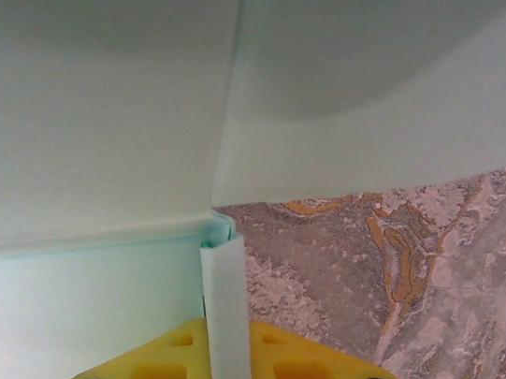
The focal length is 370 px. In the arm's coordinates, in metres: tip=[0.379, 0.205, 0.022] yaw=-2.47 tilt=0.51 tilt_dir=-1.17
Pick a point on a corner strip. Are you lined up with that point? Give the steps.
Corner strip: at (225, 333)
Going straight down, the gripper lands at: (233, 340)
Error right in the image ≈ -0.006 m
Error up in the image ≈ 0.010 m
Image right, in the arm's axes = (cos(yaw), sin(yaw)) = (cos(-2.47), sin(-2.47)) = (-0.783, -0.622)
Image up, in the arm's axes = (-sin(yaw), cos(yaw)) = (0.622, -0.783)
Move = error right * image right + error up * image up = -0.006 * (-0.783, -0.622) + 0.010 * (0.622, -0.783) = (0.011, -0.004) m
Target = tip + move = (0.379, 0.205) + (0.011, -0.004) = (0.390, 0.201) m
Length of the move = sqrt(0.011^2 + (-0.004)^2) = 0.012 m
Lined up (within 0.02 m)? 0.012 < 0.02, so yes
